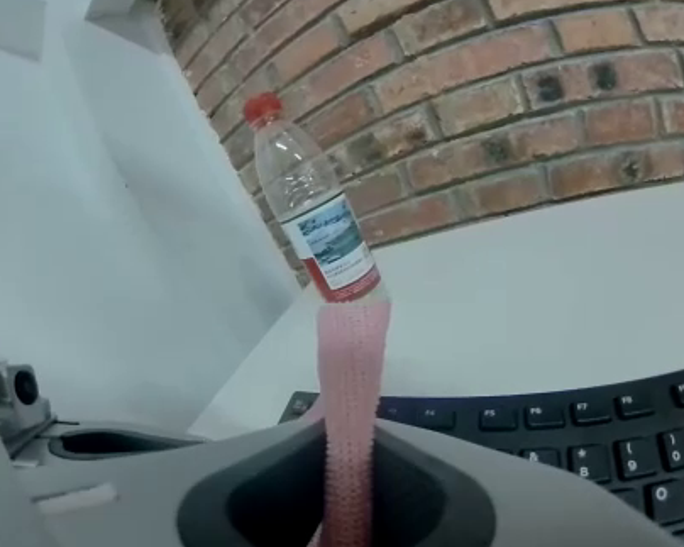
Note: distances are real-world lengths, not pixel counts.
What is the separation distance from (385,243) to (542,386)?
33.6 centimetres

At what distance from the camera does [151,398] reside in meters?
0.325

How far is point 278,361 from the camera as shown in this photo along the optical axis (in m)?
0.272

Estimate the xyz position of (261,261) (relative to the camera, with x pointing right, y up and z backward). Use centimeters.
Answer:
(-16.2, 2.5, -50.6)

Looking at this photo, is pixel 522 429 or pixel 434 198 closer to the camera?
pixel 522 429

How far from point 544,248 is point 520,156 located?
14.1 cm

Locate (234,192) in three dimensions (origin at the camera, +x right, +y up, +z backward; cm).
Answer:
(-21.0, 16.1, -47.7)

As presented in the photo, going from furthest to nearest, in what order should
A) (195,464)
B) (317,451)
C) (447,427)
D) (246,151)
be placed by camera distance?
(246,151) > (447,427) > (317,451) > (195,464)

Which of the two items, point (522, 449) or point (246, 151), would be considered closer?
point (522, 449)

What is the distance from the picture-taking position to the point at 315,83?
338 mm

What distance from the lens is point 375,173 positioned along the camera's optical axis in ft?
1.234

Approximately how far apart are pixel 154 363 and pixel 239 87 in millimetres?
478

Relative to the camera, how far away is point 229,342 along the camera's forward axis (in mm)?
430

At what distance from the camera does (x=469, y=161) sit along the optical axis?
313 mm

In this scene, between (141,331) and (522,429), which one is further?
(141,331)

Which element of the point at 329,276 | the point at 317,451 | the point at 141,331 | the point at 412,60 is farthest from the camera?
the point at 141,331

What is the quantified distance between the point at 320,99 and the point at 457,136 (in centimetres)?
20.4

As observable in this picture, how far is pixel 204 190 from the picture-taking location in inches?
16.94

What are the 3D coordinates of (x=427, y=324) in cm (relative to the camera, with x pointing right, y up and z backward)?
(7.5, -4.4, -21.5)

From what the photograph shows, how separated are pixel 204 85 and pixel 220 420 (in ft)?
1.823

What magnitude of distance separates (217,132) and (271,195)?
0.361 metres

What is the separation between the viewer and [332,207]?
0.686ft

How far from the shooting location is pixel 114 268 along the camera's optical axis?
311 millimetres
